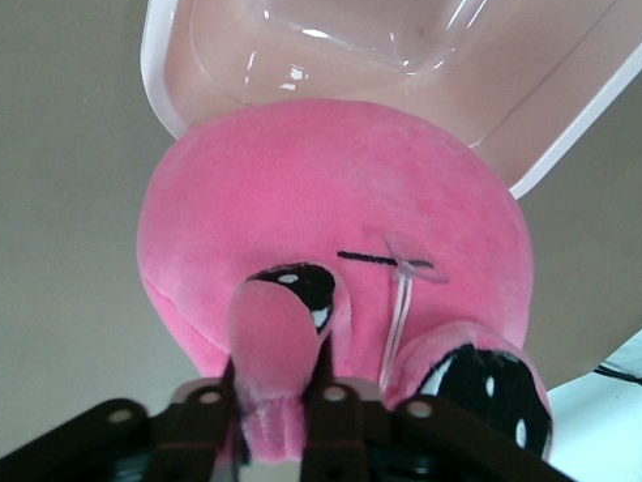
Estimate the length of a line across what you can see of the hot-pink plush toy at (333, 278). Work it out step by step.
Real size ≈ 15.8 cm
Edges: (144, 284), (532, 273)
Apparent size = √((532 - 144)² + (284 - 273)²) = 388 px
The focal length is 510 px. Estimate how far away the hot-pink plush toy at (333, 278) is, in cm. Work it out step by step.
Distance from the camera = focal length · real size / apparent size = 510 · 15.8 / 388 = 20.8 cm
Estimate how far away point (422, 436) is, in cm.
10.1
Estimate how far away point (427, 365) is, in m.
0.15
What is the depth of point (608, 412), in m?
0.82
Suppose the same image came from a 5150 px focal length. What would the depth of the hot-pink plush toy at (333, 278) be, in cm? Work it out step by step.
Distance from the camera = focal length · real size / apparent size = 5150 · 15.8 / 388 = 209.7 cm
